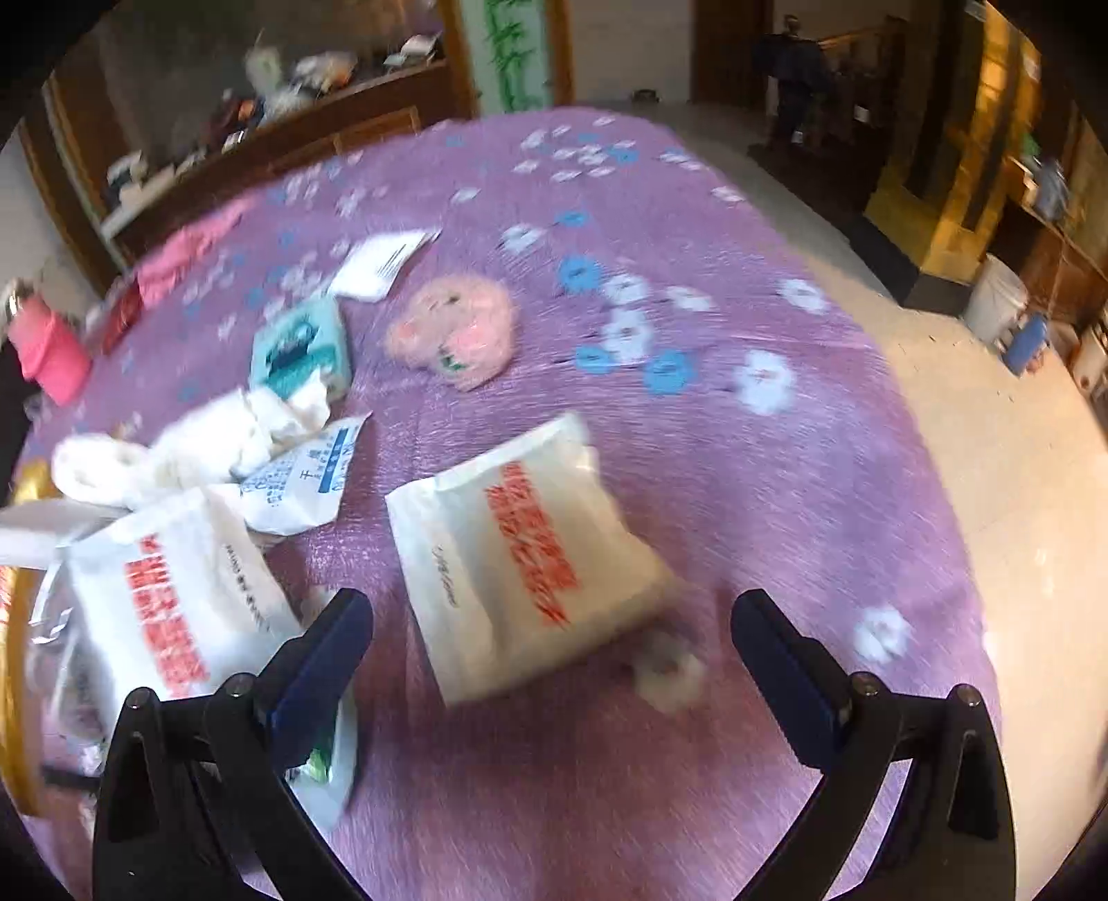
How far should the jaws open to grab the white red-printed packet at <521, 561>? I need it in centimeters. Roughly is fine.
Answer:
Best guess: 7 centimetres.
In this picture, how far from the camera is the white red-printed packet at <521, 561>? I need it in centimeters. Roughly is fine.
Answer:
13 centimetres or so.
